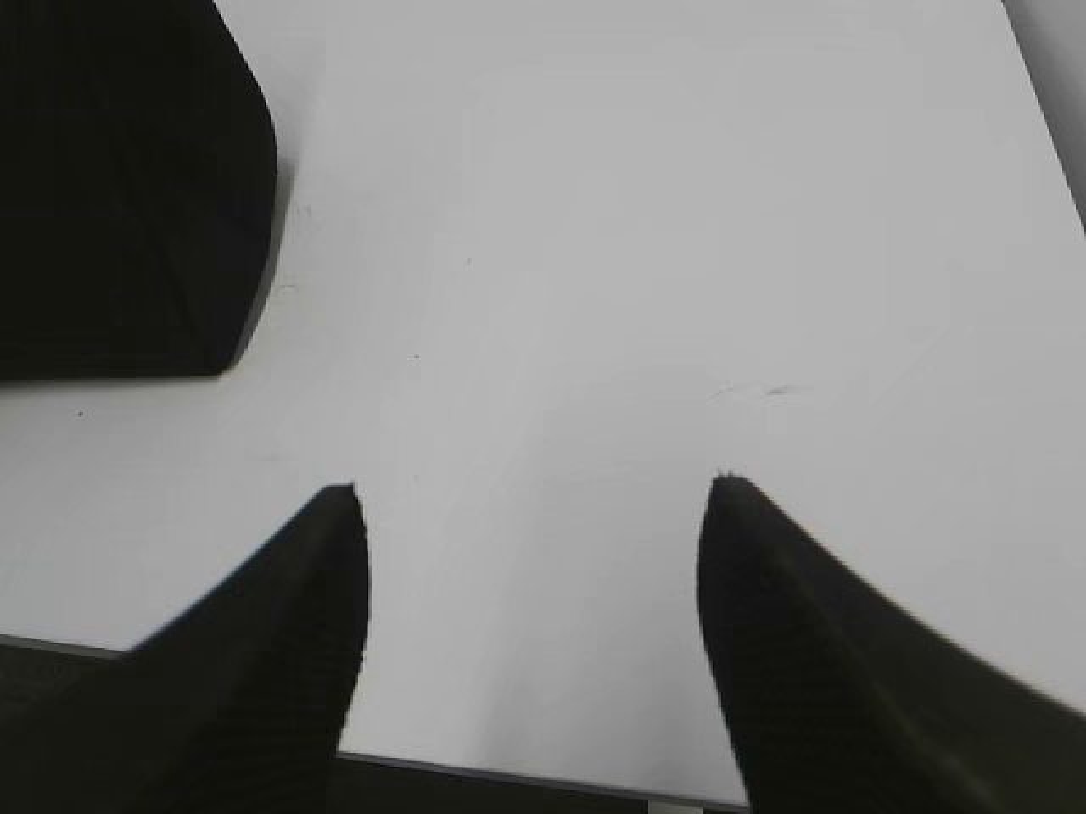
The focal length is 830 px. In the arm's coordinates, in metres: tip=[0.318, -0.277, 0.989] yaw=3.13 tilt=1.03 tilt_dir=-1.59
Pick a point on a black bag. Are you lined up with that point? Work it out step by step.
Black bag: pixel (119, 189)
Going straight down, the gripper lands at: (520, 791)
Offset right in the image ≈ -0.155 m
Offset up in the image ≈ 0.198 m
Image right, in the arm's axes = (cos(yaw), sin(yaw)) = (cos(3.13), sin(3.13)) = (-1.000, 0.012)
Image up, in the arm's axes = (-sin(yaw), cos(yaw)) = (-0.012, -1.000)
Move = offset right × image right + offset up × image up = -0.155 × (-1.000, 0.012) + 0.198 × (-0.012, -1.000) = (0.153, -0.200) m
Goal = tip + move = (0.318, -0.277) + (0.153, -0.200) = (0.471, -0.477) m
Length of the move = √(0.153² + (-0.200)²) = 0.252 m
Lined up (within 0.02 m)? 0.252 ≥ 0.02, so no
